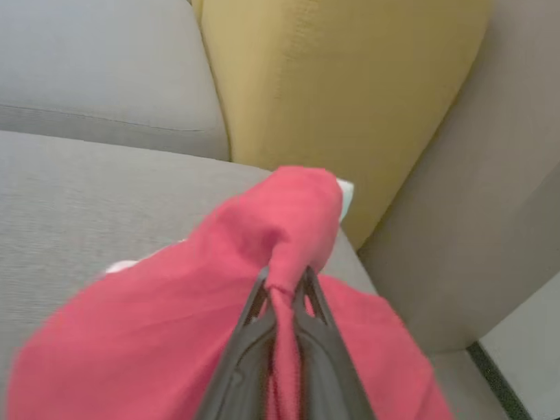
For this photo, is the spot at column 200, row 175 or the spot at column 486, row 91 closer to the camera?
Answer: the spot at column 200, row 175
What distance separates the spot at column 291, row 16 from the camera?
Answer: approx. 18.0 inches
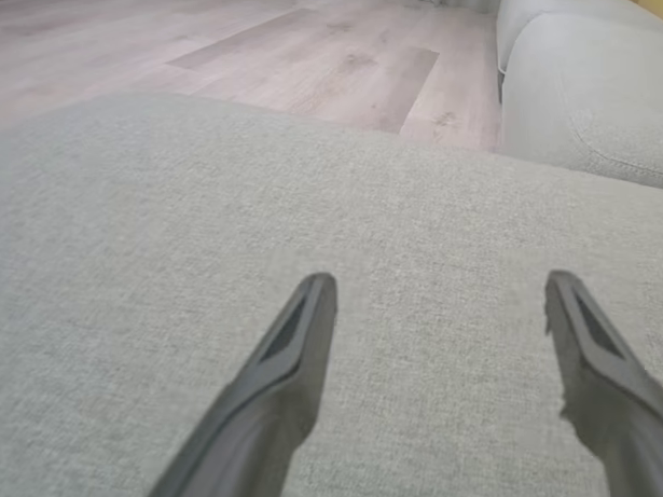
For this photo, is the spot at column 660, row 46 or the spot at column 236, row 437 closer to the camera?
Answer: the spot at column 236, row 437
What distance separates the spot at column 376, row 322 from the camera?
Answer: approx. 8.7 inches
